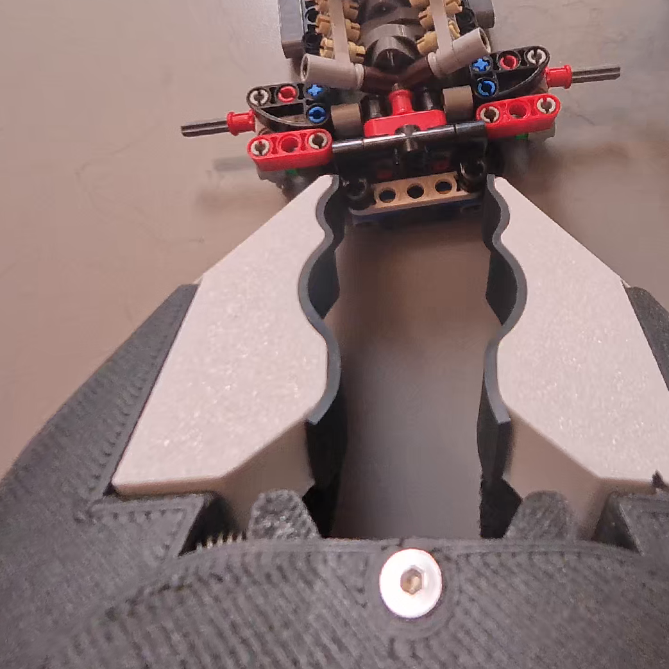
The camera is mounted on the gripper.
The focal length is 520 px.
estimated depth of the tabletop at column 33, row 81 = 187mm
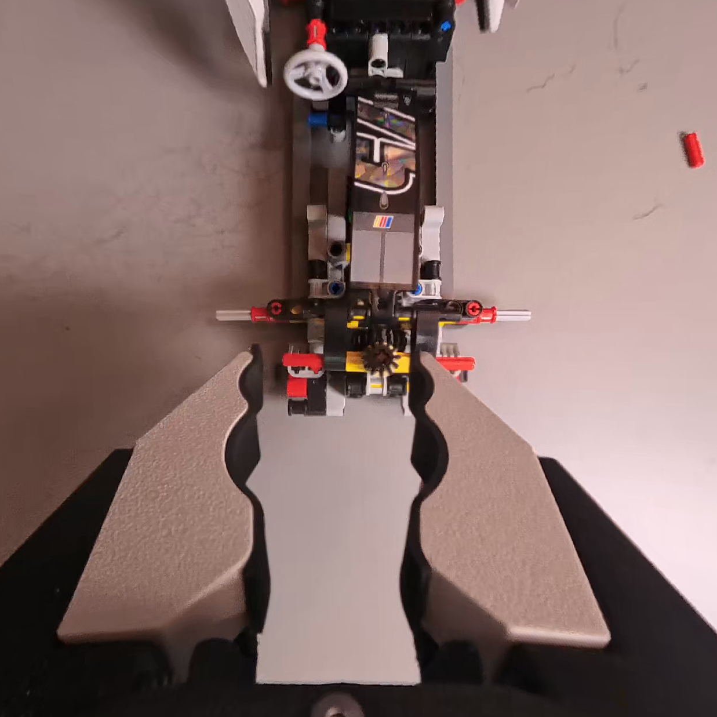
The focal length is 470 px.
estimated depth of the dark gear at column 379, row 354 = 168mm
